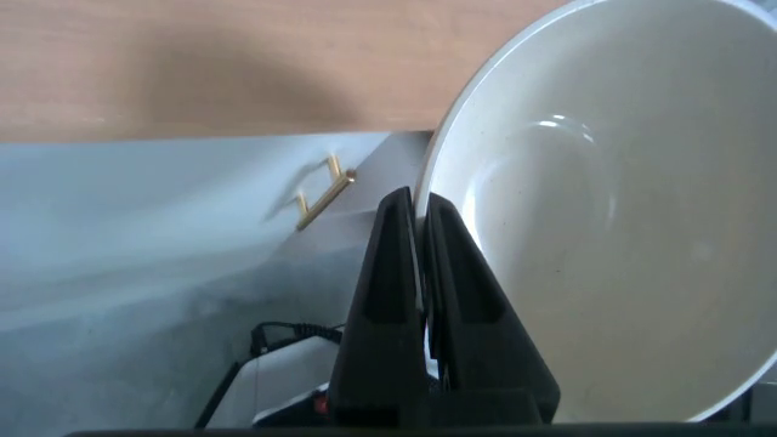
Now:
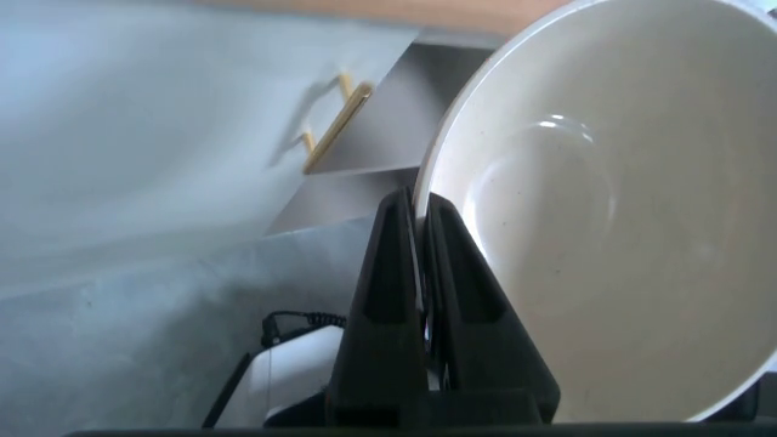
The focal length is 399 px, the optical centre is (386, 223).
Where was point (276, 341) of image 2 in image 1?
[264, 351]
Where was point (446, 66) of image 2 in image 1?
hidden
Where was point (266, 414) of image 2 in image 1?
[254, 417]
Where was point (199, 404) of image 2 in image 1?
[188, 409]
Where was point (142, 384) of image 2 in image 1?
[134, 389]
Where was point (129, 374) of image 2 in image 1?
[121, 380]
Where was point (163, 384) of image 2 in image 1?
[154, 389]
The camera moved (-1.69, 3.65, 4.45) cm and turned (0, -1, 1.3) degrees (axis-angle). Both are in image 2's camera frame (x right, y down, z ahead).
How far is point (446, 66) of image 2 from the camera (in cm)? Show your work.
In image 1: hidden, so can't triangulate
Estimated depth ≈ 76.0 cm
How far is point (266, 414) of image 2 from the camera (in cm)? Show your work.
In image 1: (254, 417)
Lens distortion: small
With the camera's turn undone = (254, 417) rotated by (0, 1, -1.3) degrees = (266, 419)
Disparity in y = 419 - 414 = 5 px, too small to triangulate
Estimated depth ≈ 60.3 cm
